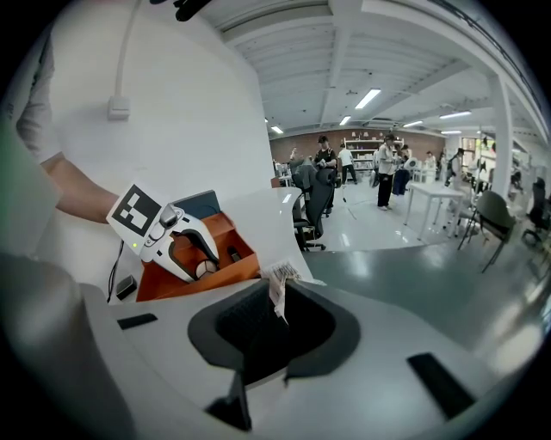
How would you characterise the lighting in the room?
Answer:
The room is brightly lit, with illuminated light fixtures visible on the ceiling.
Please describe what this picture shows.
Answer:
A wide-angle view shows a person's arm beside a white device bearing a black-and-white square marker over an orange box, with a bright room containing several people, chairs and tables in the background.
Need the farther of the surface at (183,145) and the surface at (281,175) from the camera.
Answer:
surface at (281,175)
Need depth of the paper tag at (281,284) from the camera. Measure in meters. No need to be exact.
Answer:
0.19
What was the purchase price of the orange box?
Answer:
The price of the orange box cannot be determined from the photo.
